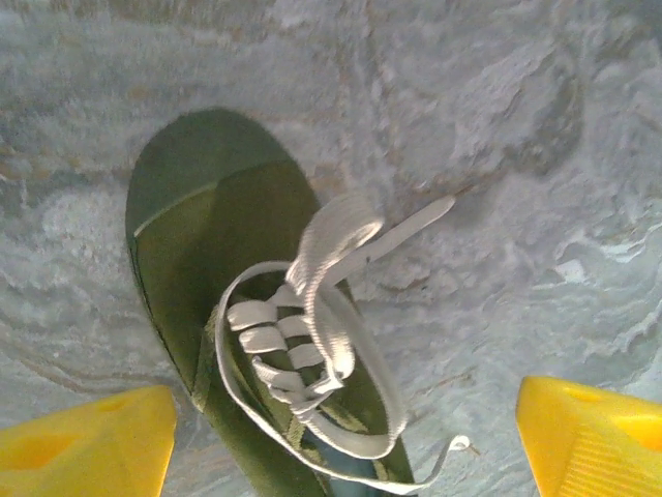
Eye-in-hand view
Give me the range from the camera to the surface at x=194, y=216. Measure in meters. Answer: about 0.191 meters
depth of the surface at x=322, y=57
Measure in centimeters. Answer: about 26.0 centimeters
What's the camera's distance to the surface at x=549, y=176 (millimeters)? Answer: about 335 millimeters
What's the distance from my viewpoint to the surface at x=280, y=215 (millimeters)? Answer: about 206 millimeters
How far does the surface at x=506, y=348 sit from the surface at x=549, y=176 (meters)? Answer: about 0.146 meters
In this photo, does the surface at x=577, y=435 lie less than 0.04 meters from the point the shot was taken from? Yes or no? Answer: no
